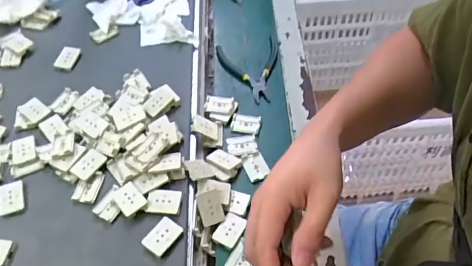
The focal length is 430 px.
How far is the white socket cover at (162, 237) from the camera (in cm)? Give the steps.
Edge pixels: (175, 222), (149, 251)
Actual span across the line of sight ≈ 4.0 cm
Apparent span = √((175 - 149)² + (251 - 222)²) = 39 px
Depth = focal length · actual span / apparent span = 430 · 4.0 / 39 = 44.1 cm
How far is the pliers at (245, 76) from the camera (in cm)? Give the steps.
Edge pixels: (269, 37), (268, 101)
Actual span across the line of sight ≈ 9.5 cm
Apparent span = √((269 - 268)² + (101 - 37)²) = 64 px
Depth = focal length · actual span / apparent span = 430 · 9.5 / 64 = 63.8 cm
